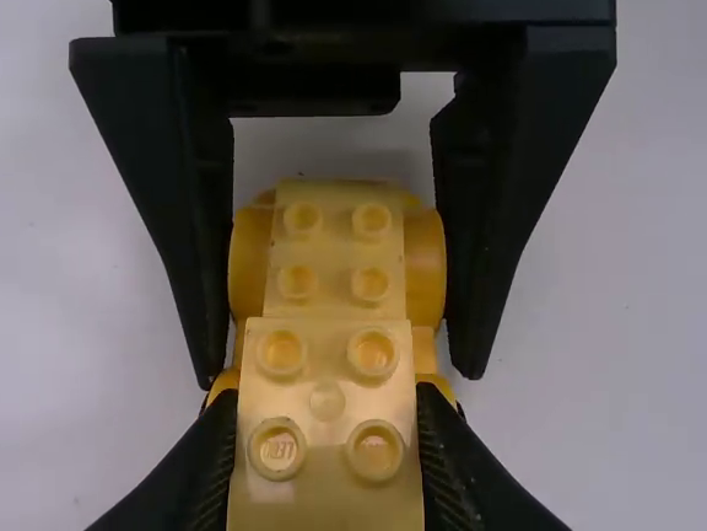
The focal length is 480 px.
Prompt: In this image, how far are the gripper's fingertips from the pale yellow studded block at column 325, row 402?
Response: 1.3cm

